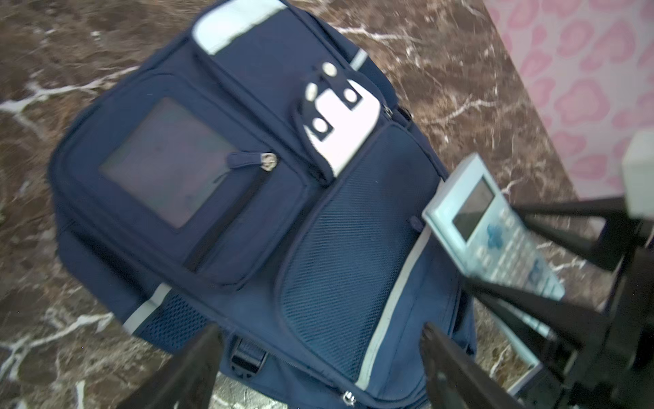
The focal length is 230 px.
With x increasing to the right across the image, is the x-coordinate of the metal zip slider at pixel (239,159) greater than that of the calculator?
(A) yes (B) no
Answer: (B) no
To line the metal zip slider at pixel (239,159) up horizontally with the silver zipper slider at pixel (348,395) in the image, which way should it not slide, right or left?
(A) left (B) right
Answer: (A) left
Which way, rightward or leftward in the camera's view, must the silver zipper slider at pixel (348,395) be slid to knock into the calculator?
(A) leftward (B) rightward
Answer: (B) rightward
